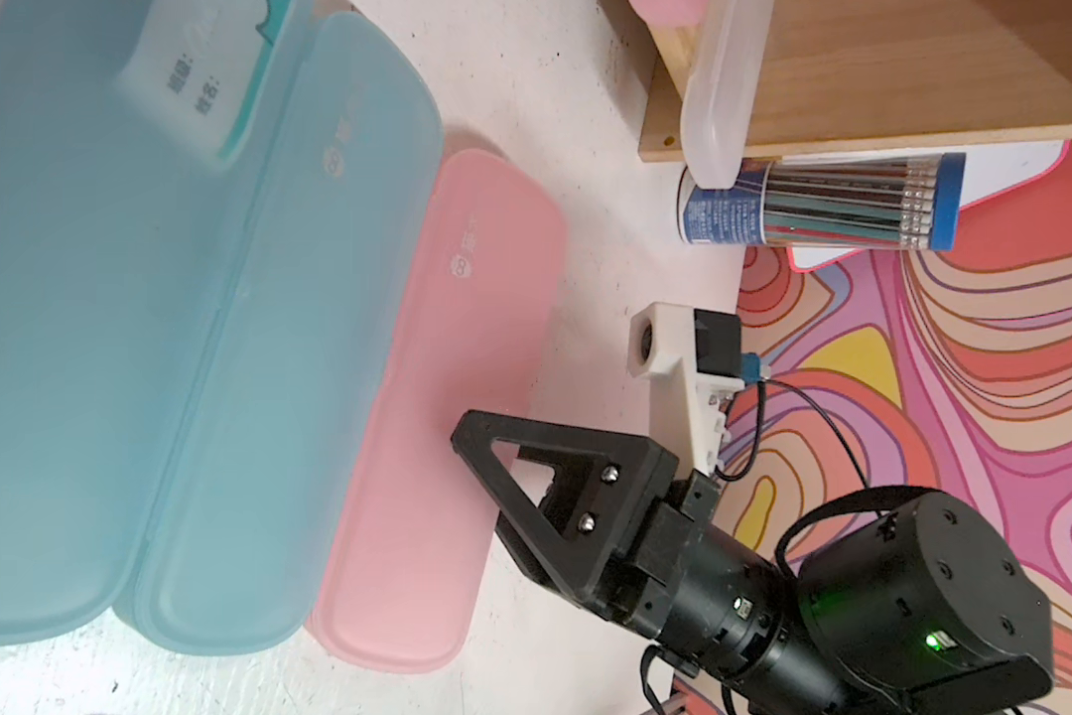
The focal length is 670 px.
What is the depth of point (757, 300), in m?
0.84
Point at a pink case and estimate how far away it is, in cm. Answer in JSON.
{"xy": [394, 610], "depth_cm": 30.5}
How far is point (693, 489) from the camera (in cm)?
27.3
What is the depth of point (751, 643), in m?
0.28
